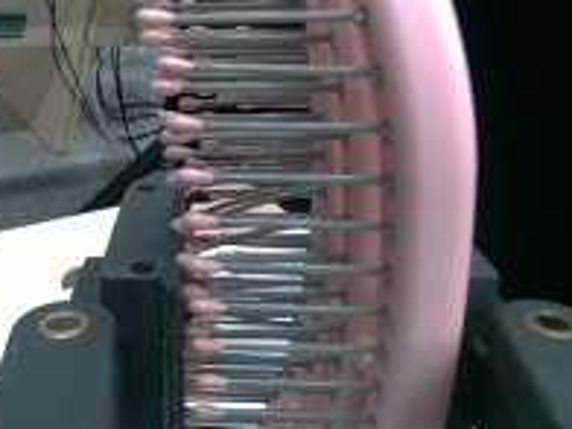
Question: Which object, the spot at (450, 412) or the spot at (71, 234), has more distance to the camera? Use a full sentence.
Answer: Of the spot at (450, 412) and the spot at (71, 234), the more remote from the camera is the spot at (71, 234).

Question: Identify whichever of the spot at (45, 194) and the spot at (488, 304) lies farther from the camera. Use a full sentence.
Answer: Comparing how far the spot at (45, 194) and the spot at (488, 304) are from the camera, the farther is the spot at (45, 194).

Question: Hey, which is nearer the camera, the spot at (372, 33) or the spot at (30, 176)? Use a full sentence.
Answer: Of the spot at (372, 33) and the spot at (30, 176), the shallower in depth is the spot at (372, 33).

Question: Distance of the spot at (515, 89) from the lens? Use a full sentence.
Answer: From where the picture was taken, the spot at (515, 89) is about 1225 mm away.

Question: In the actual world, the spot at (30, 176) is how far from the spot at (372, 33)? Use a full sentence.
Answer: In the real scene, the spot at (30, 176) and the spot at (372, 33) are separated by 1671 mm, point to point.

